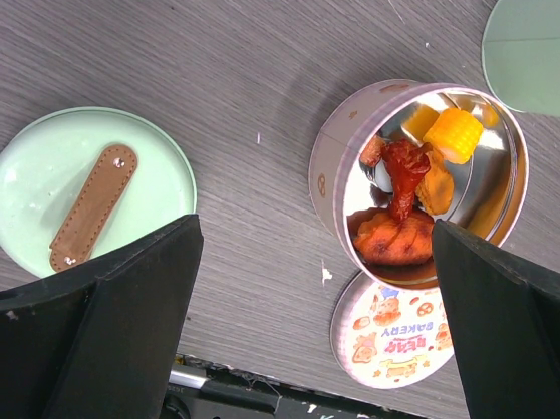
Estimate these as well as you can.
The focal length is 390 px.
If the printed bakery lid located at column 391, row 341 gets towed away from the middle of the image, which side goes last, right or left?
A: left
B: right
A
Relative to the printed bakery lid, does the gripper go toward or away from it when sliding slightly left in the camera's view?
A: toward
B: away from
B
